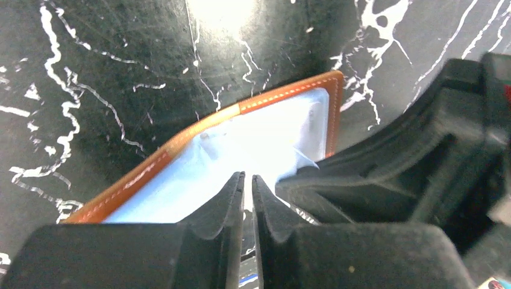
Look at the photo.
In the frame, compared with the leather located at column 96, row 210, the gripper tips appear higher.
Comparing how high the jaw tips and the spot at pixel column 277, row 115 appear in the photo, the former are lower.
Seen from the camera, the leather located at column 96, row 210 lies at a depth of 11 cm.
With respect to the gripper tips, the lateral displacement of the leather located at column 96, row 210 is 7 cm left.
